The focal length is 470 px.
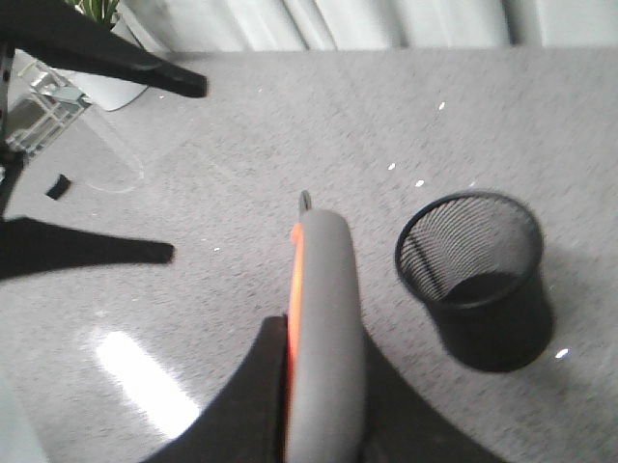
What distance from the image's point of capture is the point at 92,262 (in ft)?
0.60

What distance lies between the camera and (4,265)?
0.552ft

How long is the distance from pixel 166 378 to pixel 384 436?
45.1cm

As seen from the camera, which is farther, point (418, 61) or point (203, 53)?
point (203, 53)

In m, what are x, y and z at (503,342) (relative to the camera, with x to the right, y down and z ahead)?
(0.121, 0.077, 0.303)

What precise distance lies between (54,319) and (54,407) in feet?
0.47

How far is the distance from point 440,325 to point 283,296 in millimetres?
194

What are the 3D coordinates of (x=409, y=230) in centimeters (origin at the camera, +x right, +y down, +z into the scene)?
(6.6, 0.6, 32.3)

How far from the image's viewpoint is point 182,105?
890mm

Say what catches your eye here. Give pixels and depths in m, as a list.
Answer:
- scissors [323,327]: 0.071 m

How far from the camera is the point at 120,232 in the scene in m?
0.70

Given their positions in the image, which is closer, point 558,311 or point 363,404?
point 363,404

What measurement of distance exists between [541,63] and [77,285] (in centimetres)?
64.0

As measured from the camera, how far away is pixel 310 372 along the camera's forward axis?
6.6 centimetres

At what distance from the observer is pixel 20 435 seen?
51.5cm

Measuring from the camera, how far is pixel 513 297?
267mm

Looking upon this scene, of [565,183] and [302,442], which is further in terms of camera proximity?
[565,183]

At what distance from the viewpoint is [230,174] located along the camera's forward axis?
659 mm
